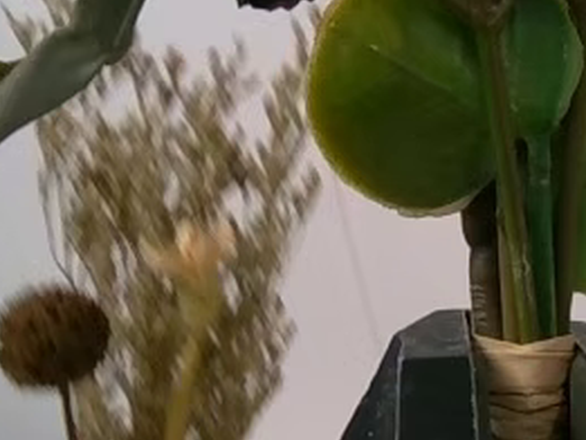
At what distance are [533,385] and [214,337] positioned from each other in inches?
7.28

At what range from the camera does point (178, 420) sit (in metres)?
0.268

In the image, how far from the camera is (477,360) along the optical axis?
0.084 metres

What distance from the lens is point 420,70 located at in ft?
0.291

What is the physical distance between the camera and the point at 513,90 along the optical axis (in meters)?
0.087

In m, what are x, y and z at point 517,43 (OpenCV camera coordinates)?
(0.022, -0.018, 0.087)

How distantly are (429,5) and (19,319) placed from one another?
0.582 feet

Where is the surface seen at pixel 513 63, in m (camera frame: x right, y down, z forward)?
(0.022, -0.016, 0.087)

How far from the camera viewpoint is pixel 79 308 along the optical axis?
241 mm

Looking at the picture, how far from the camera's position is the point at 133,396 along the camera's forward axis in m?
0.266

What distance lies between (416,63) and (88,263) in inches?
7.98

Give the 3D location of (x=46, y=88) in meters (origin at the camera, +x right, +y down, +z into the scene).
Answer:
(-0.030, -0.016, 0.119)

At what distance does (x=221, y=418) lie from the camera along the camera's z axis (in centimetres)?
27.1

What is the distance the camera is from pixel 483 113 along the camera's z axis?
0.088 m

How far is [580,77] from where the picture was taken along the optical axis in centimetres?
8.7

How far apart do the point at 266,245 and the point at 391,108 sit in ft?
0.594

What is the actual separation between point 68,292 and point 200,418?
57 mm
